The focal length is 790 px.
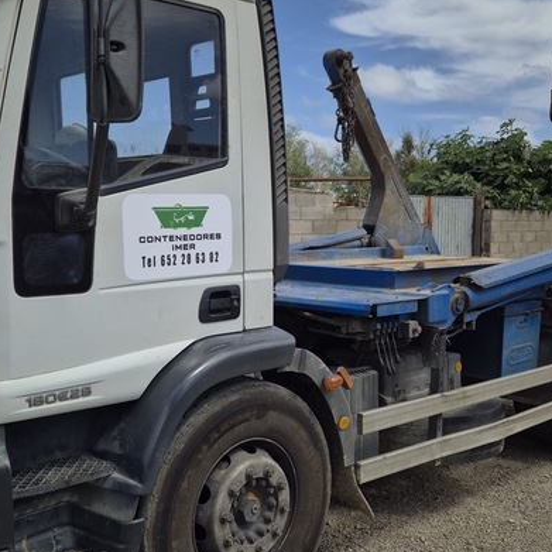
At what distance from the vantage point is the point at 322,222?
9685 millimetres

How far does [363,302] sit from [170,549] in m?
1.51

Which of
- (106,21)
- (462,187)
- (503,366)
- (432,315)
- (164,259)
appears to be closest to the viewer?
(106,21)

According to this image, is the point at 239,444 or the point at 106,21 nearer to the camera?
the point at 106,21

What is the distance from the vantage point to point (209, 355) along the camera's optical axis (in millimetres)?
3082

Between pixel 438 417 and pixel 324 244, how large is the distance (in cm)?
214

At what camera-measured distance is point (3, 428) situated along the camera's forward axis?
2.68 metres

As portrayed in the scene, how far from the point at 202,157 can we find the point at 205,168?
48 millimetres

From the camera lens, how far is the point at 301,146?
2626 cm

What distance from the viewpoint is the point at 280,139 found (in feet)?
11.5

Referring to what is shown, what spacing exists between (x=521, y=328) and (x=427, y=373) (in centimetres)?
119

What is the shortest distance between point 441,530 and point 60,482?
2.44 meters

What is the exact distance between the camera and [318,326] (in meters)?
4.27

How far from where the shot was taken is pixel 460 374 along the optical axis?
4.85 m

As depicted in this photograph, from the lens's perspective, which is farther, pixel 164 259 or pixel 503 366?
pixel 503 366

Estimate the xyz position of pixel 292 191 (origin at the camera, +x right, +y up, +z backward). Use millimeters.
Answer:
(200, 1007, -9445)

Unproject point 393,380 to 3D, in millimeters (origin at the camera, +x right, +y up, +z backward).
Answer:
(622, -555, -4225)

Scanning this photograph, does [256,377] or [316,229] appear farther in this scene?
[316,229]

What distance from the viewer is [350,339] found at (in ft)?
14.0

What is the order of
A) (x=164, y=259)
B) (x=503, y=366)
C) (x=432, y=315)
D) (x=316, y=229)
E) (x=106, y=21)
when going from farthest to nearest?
(x=316, y=229) > (x=503, y=366) > (x=432, y=315) > (x=164, y=259) > (x=106, y=21)

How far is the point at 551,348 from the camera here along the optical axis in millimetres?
5607

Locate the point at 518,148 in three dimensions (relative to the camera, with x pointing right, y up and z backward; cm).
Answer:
(444, 232, -1462)

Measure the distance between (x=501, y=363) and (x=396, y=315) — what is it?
54.9 inches
